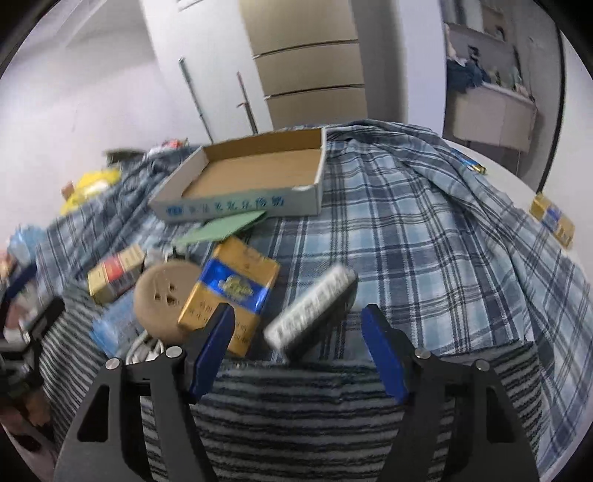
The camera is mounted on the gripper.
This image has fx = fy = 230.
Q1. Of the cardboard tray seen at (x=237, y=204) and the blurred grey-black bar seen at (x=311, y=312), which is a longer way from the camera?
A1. The cardboard tray is farther.

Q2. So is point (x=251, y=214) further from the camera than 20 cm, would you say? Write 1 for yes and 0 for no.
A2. 1

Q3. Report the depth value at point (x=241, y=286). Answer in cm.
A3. Around 16.7 cm.

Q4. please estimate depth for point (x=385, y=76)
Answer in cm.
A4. About 114.6 cm from the camera.

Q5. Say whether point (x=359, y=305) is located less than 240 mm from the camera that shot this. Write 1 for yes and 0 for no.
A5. 1

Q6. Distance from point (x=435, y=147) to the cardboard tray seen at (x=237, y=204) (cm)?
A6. They're about 27.4 cm apart.

